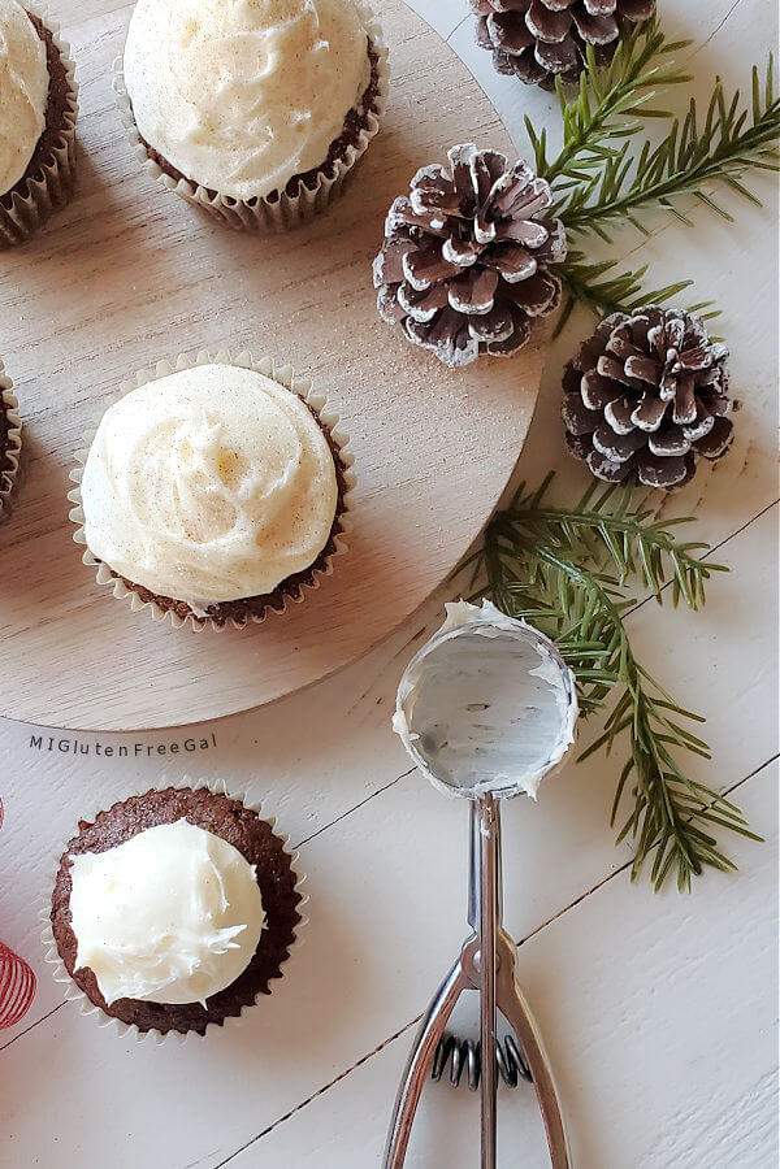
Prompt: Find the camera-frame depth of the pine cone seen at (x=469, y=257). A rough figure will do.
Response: ~420 mm

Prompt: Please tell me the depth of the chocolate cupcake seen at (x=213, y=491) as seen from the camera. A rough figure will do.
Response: ~402 mm

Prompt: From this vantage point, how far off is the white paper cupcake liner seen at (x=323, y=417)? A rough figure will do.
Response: ~434 mm

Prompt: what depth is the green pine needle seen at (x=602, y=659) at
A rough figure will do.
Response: ~439 mm

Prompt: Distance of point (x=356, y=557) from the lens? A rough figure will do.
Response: ~438 mm

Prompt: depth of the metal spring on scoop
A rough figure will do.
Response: ~459 mm

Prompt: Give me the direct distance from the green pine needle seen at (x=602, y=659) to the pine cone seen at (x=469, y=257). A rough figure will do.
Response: ~107 mm

